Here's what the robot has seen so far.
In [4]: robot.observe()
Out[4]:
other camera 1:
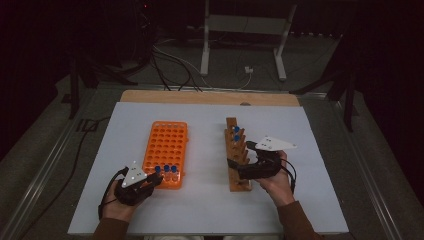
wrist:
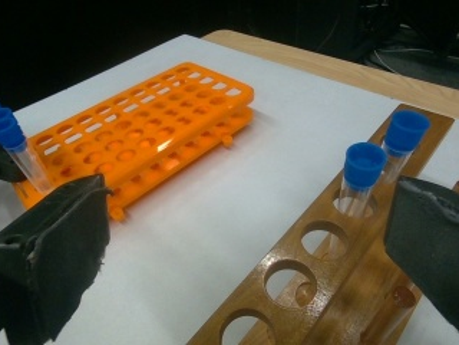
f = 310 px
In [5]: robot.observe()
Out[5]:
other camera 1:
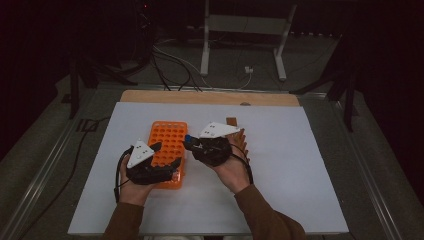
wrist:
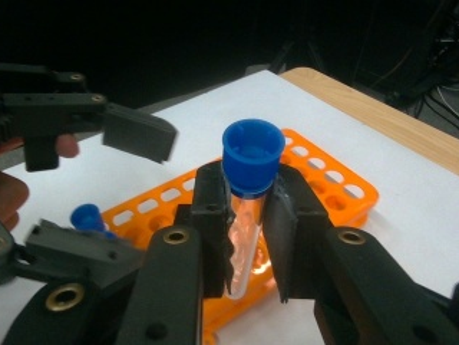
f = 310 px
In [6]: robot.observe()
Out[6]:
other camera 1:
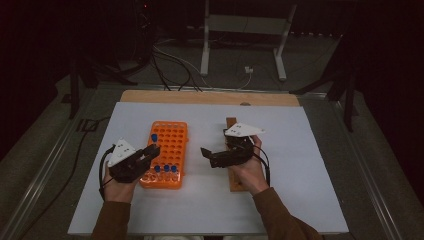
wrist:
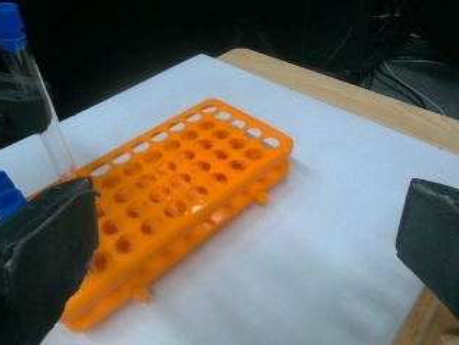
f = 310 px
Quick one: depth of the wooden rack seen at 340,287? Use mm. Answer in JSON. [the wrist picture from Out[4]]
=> {"result_mm": 142}
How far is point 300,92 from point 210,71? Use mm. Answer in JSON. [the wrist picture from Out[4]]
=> {"result_mm": 123}
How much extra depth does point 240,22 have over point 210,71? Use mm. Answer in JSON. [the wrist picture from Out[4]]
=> {"result_mm": 1157}
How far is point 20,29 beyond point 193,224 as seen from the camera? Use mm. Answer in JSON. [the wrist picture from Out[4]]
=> {"result_mm": 606}
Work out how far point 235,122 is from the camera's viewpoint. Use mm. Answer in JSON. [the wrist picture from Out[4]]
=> {"result_mm": 342}
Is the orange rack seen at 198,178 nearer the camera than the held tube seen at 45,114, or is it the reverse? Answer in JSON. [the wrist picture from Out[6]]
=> {"result": "held tube"}
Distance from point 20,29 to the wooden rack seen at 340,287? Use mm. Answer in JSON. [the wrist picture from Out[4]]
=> {"result_mm": 1098}
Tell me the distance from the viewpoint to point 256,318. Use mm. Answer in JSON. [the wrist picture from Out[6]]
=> {"result_mm": 231}
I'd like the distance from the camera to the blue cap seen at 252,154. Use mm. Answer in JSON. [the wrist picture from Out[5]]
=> {"result_mm": 75}
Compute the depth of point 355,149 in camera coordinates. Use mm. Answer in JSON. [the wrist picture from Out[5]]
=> {"result_mm": 394}
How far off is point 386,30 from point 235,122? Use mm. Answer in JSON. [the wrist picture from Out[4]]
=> {"result_mm": 1861}
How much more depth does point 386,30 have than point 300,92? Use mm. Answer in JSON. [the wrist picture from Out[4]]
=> {"result_mm": 1389}
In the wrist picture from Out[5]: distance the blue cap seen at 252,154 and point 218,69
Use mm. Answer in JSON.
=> {"result_mm": 1320}
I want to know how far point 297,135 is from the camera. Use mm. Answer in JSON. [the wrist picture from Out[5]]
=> {"result_mm": 336}
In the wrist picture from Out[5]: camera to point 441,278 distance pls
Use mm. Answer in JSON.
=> {"result_mm": 273}
